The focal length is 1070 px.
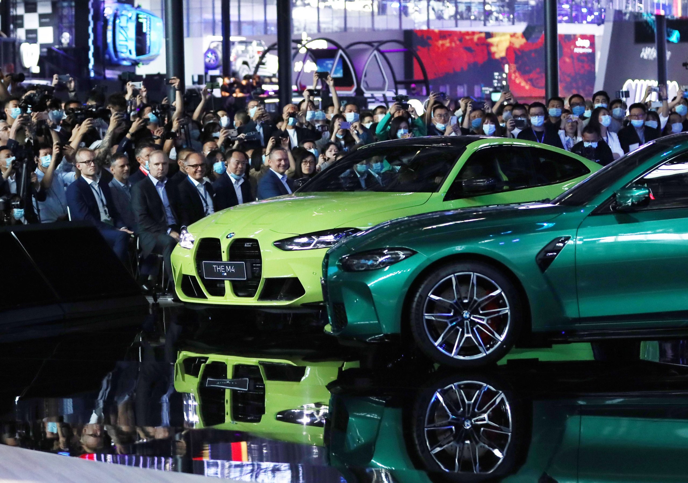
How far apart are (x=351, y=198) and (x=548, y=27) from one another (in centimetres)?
1979

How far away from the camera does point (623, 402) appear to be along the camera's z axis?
229 inches

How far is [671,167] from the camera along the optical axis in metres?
6.66

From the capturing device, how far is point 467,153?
9070 millimetres

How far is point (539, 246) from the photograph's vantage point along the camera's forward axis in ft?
21.3

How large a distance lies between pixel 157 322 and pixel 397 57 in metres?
47.3

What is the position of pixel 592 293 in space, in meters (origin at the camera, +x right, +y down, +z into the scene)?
(1.50, 0.32, 6.46)

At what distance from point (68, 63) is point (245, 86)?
1208 cm

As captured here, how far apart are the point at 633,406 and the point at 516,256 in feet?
4.03

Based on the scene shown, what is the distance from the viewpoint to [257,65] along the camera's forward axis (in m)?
30.5

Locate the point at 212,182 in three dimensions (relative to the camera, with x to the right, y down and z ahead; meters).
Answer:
(-1.50, -0.68, 12.23)

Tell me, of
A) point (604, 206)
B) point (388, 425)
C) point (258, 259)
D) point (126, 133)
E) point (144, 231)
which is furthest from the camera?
point (126, 133)

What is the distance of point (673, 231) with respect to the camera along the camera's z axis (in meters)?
6.39

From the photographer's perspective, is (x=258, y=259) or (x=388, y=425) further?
(x=258, y=259)

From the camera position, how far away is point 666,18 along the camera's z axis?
169 feet

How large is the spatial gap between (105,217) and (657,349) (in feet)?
20.3

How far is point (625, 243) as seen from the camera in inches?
253

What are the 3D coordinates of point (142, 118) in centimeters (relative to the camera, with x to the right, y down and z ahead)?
(-249, -152, 1323)

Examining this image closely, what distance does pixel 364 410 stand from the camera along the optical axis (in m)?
5.83

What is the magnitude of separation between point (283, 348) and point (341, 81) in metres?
38.7

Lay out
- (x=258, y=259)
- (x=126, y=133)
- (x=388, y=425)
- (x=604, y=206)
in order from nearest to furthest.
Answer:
(x=388, y=425), (x=604, y=206), (x=258, y=259), (x=126, y=133)

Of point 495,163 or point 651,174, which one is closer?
point 651,174

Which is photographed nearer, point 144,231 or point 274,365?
point 274,365
